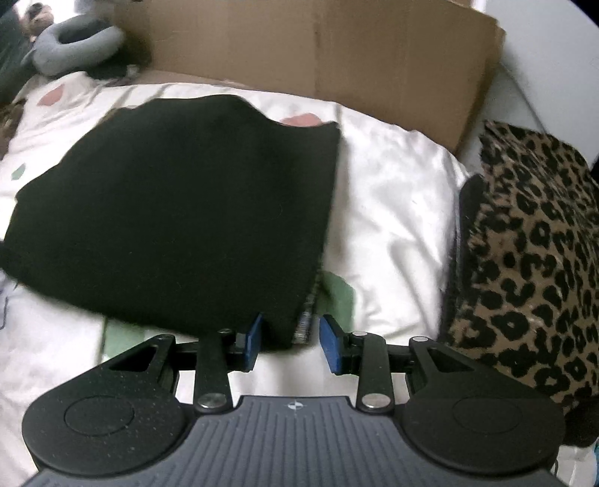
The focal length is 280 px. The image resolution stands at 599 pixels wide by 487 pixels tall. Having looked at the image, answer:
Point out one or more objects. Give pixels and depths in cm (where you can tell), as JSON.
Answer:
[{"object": "cardboard sheet", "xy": [337, 56], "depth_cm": 31.3}, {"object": "black garment", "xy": [180, 210], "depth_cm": 19.2}, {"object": "grey neck pillow", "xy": [71, 41]}]

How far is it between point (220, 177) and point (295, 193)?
6.1cm

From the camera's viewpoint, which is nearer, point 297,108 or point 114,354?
point 114,354

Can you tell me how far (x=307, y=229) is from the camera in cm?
19.4

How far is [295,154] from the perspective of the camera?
0.798ft

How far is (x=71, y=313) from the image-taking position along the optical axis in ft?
0.527

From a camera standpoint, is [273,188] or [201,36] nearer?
[273,188]

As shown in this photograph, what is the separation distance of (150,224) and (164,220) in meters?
0.012

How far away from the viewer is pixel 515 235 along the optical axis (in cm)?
14.6

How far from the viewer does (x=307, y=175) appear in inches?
8.93

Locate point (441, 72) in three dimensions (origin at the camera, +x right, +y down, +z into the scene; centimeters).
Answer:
(16.9, -21.6, 24.6)

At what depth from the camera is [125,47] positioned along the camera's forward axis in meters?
0.484

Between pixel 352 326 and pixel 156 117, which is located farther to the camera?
pixel 156 117

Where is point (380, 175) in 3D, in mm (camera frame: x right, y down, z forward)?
(83, -81, 267)

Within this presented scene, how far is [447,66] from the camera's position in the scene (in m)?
0.234

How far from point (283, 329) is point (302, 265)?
4.3 cm

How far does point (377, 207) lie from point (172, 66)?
0.611 m

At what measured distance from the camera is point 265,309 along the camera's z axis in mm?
164
